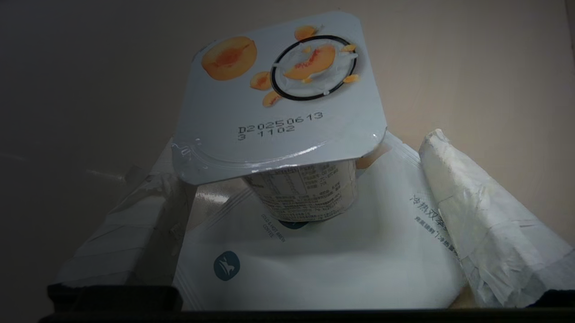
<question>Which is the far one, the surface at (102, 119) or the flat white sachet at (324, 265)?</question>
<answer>surface at (102, 119)</answer>
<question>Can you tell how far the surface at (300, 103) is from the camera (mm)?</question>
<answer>98</answer>
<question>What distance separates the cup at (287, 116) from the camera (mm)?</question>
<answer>96</answer>
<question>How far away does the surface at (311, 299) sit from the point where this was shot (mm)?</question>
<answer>121</answer>
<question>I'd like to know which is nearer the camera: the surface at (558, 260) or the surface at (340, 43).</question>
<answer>surface at (558, 260)</answer>
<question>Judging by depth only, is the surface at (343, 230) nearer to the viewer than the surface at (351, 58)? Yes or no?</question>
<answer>no</answer>
